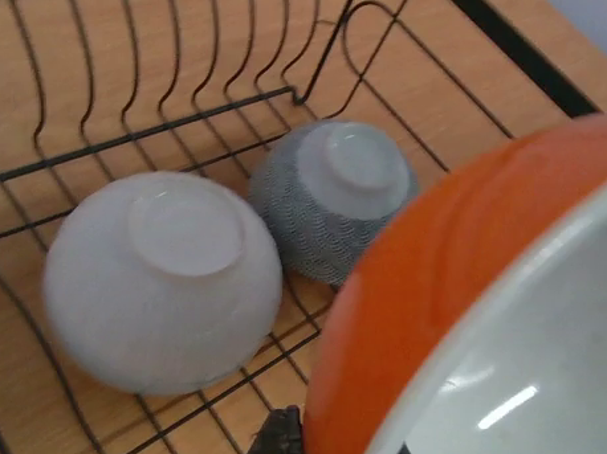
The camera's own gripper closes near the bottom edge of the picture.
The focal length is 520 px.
Of the white bowl located at (163, 273) and the dish rack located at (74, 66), the one closer to the gripper's fingertips is the white bowl.
